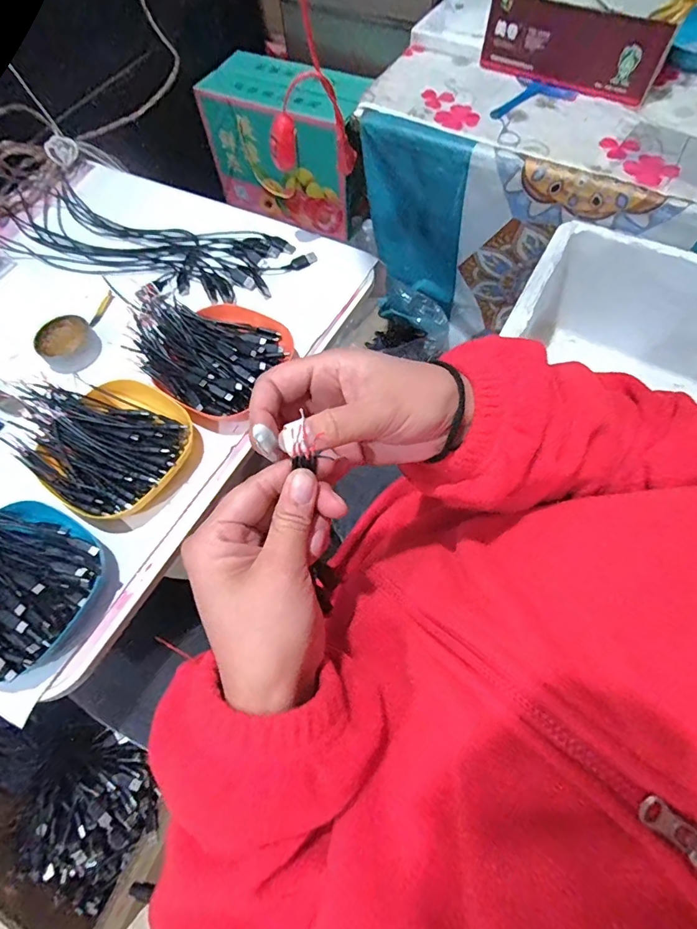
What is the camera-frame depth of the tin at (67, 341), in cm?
53.5
